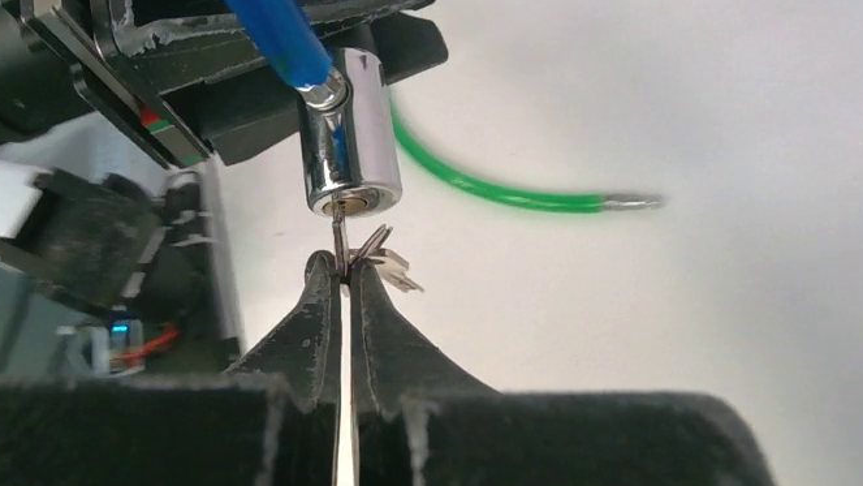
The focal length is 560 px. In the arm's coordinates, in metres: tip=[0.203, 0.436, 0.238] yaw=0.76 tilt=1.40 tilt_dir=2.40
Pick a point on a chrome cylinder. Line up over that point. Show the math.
Chrome cylinder: at (350, 149)
Going straight down, the gripper lands at: (491, 406)
Gap right in the image ≈ 0.010 m (measured in the arm's xy plane; from this camera angle, the point appears left of the landing spot)
Gap up in the image ≈ 0.022 m
Image right, in the arm's axes = (cos(yaw), sin(yaw)) = (cos(0.76), sin(0.76)) = (0.725, 0.689)
Image up, in the arm's axes = (-sin(yaw), cos(yaw)) = (-0.689, 0.725)
Move = gap right * image right + gap up * image up = 0.010 * (0.725, 0.689) + 0.022 * (-0.689, 0.725) = (-0.008, 0.023) m
New position = tip + move = (0.203, 0.436) + (-0.008, 0.023) = (0.195, 0.459) m
Length of the move = sqrt((-0.008)^2 + 0.023^2) = 0.024 m
Lined up before the move (within 0.02 m)? 0.024 >= 0.02, so no
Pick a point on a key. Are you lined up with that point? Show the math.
Key: at (337, 236)
Going straight down, the gripper lands at: (491, 406)
Gap right in the image ≈ 0.002 m
Gap up in the image ≈ 0.005 m
Image right, in the arm's axes = (cos(yaw), sin(yaw)) = (cos(0.76), sin(0.76)) = (0.725, 0.689)
Image up, in the arm's axes = (-sin(yaw), cos(yaw)) = (-0.689, 0.725)
Move = gap right * image right + gap up * image up = 0.002 * (0.725, 0.689) + 0.005 * (-0.689, 0.725) = (-0.002, 0.005) m
New position = tip + move = (0.203, 0.436) + (-0.002, 0.005) = (0.201, 0.441) m
Length of the move = sqrt((-0.002)^2 + 0.005^2) = 0.005 m
Lined up (within 0.02 m)? 0.005 < 0.02, so yes
